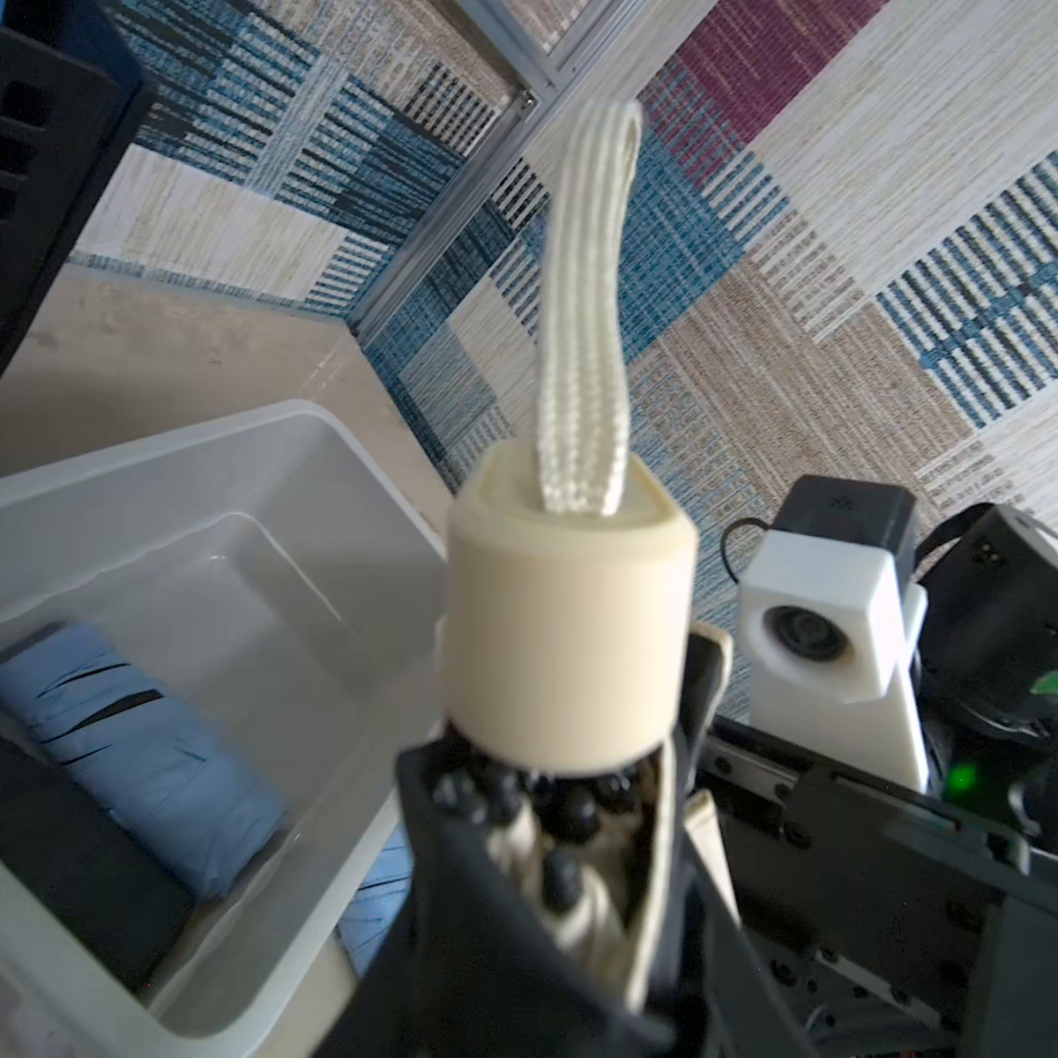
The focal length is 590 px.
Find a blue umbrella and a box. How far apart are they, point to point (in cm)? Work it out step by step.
Blue umbrella: pixel (134, 742), depth ~ 31.3 cm
Box: pixel (116, 513), depth ~ 31.9 cm
Offset in the image plane ~ 11.5 cm
Depth offset = 31.9 - 31.3 = 0.6 cm
Distance = sqrt(offset in the image plane**2 + depth offset**2) = sqrt(11.5**2 + 0.6**2) = 11.5 cm
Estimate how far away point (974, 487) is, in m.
0.57
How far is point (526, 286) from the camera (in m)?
0.74
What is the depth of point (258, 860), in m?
0.33
